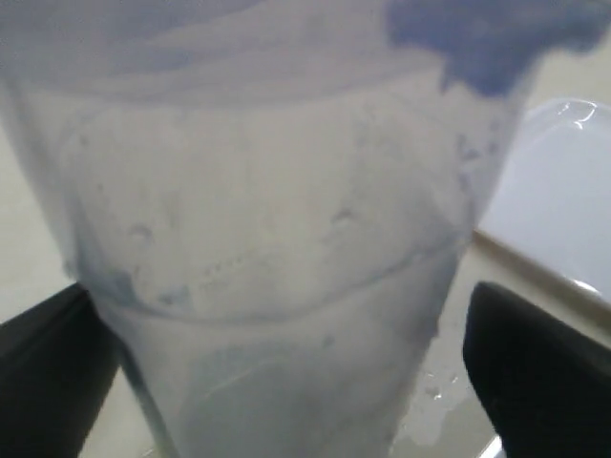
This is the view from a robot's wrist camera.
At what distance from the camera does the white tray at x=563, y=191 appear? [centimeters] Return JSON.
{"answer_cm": 27.9}
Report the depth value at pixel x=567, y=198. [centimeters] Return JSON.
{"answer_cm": 27.4}
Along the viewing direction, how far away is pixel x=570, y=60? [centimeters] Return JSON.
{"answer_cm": 42.5}
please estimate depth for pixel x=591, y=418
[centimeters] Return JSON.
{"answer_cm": 7.4}
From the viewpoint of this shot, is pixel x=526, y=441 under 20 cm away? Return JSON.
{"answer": true}
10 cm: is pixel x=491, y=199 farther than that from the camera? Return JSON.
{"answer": true}
